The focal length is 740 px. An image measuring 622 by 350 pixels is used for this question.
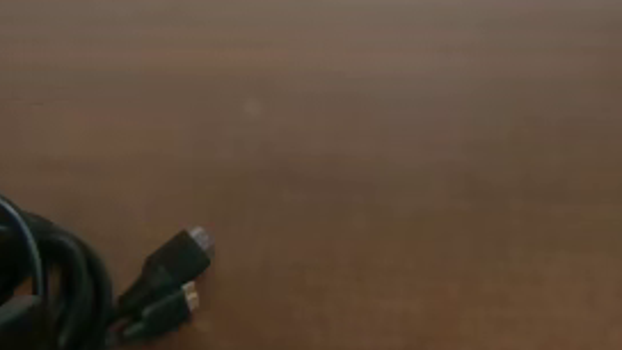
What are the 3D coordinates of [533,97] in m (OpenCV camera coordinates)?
(0.141, -0.048, 0.455)

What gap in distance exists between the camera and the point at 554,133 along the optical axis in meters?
0.423

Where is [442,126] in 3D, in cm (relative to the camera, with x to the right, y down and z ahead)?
(7.9, -2.9, 43.9)

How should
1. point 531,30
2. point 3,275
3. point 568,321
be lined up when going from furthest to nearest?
point 531,30 → point 3,275 → point 568,321

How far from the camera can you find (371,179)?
40.8 centimetres

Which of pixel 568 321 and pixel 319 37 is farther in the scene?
pixel 319 37

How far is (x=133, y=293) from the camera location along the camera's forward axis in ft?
1.094

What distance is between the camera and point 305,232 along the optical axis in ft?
1.247

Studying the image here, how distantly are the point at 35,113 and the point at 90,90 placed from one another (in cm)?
3.7

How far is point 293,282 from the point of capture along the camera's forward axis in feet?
1.159

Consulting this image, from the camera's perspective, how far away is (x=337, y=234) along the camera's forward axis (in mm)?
376

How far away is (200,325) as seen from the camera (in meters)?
0.339

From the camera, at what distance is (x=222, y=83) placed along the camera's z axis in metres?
0.509

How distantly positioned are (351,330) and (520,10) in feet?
1.093

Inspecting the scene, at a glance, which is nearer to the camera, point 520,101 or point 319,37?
point 520,101

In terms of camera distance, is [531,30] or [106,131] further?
[531,30]

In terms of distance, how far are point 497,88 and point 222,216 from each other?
0.194 meters

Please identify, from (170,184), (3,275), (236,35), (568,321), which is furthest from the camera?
(236,35)

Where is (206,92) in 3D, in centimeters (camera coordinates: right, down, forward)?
(-6.6, -5.5, 50.0)

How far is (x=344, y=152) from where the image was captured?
0.431 meters

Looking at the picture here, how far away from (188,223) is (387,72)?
7.04 inches

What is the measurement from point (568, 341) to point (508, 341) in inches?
0.97

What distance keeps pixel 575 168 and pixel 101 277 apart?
0.795 feet
